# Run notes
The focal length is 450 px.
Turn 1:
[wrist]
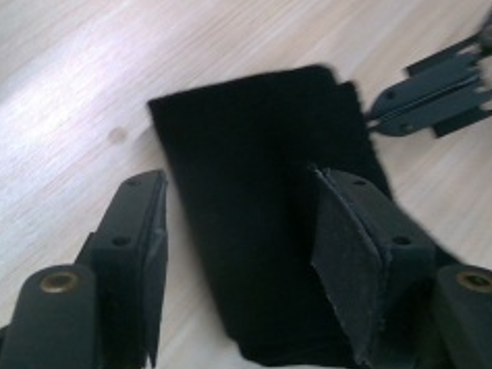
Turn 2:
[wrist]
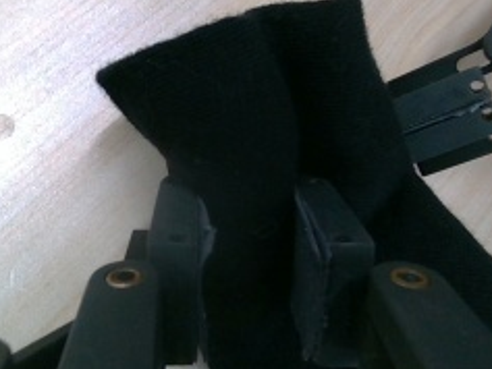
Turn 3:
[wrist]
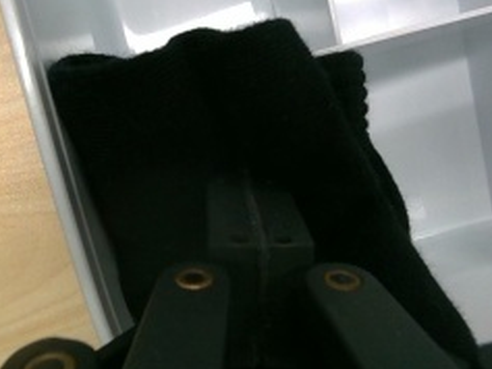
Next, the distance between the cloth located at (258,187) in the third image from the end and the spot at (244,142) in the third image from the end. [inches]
0.6 in
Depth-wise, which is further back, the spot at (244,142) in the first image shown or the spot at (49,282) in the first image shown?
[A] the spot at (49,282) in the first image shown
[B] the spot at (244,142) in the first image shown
B
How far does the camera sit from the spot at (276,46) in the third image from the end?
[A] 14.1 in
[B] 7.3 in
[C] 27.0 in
B
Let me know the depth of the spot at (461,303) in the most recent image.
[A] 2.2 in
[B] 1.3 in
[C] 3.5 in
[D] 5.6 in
D
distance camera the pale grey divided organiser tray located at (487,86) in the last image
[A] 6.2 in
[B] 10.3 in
A
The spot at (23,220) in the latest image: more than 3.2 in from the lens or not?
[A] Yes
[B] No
A
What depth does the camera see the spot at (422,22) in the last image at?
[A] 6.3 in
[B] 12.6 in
A
